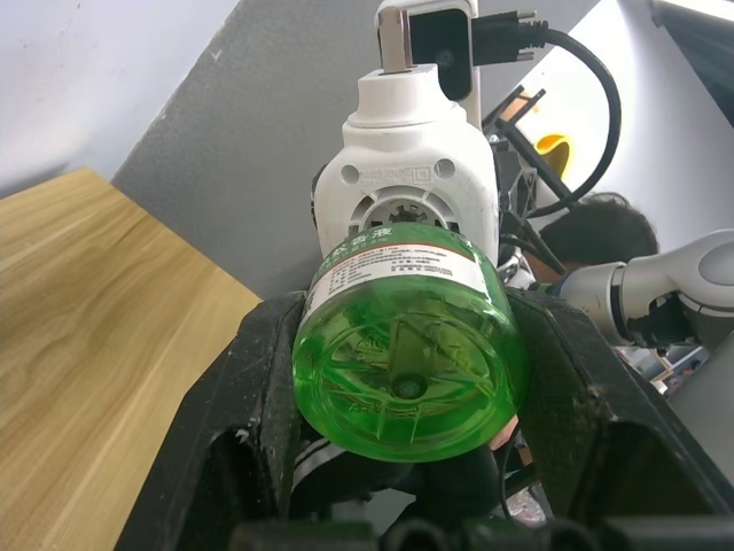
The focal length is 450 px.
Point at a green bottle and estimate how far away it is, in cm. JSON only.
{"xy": [411, 367], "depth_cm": 8.2}
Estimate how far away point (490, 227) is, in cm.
12.9
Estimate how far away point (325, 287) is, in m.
0.084
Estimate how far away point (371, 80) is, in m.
0.119
